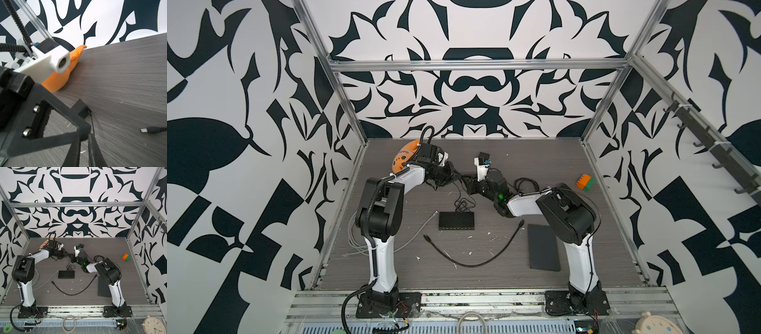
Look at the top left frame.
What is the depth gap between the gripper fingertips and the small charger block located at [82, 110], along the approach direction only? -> 0.101 metres.
